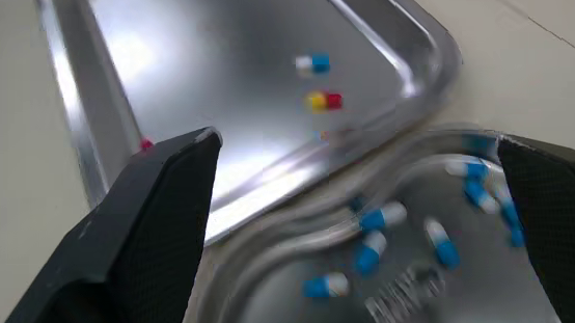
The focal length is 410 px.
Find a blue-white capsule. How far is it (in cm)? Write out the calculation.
Position in the image: (332, 285)
Opposite edges: (303, 288), (348, 283)
Apparent span = √((348 - 303)² + (288 - 283)²) = 45 px
True span ≈ 2.1 cm
Depth = focal length · true span / apparent span = 410 · 2.1 / 45 = 19.1 cm
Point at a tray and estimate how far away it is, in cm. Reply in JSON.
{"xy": [182, 5], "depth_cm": 31.1}
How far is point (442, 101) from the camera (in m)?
0.220
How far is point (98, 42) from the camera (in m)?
0.294
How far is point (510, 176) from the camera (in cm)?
9.8
